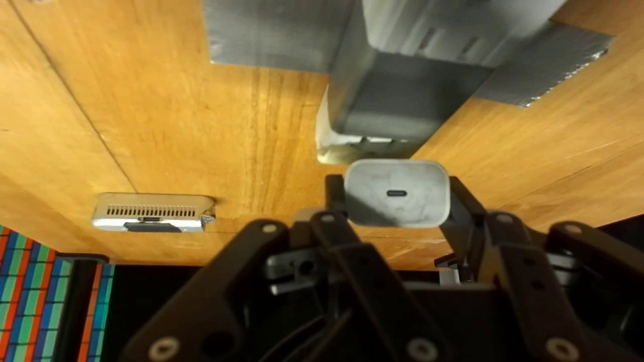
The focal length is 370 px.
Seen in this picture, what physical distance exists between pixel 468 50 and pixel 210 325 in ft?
0.320

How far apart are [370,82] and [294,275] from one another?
0.066m

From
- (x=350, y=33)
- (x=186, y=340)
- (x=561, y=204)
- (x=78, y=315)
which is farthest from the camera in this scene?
(x=78, y=315)

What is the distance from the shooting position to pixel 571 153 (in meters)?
0.232

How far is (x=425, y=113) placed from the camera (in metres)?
0.135

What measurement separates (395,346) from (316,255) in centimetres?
5.2

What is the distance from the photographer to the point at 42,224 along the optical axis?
0.360 metres

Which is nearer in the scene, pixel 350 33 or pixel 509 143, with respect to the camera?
pixel 350 33

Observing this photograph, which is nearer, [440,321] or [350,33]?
[440,321]

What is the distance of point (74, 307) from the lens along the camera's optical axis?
0.480 m

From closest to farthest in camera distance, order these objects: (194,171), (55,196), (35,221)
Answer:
(194,171), (55,196), (35,221)

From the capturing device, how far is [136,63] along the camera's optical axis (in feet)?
0.485

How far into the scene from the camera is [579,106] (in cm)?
18.4

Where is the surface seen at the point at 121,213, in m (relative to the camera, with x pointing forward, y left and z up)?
(0.275, 0.150, -0.023)

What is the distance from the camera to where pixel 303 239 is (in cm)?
12.1

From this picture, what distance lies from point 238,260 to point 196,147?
0.439 ft

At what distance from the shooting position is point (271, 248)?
110 millimetres

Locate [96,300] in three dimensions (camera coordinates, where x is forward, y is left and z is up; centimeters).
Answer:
(65.4, 40.2, -20.9)

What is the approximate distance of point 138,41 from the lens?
0.447 ft

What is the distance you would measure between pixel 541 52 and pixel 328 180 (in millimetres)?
100

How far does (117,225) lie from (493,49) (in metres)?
0.272

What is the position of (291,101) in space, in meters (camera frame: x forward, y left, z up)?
(0.175, 0.015, 0.039)

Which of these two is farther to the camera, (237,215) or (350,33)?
(237,215)
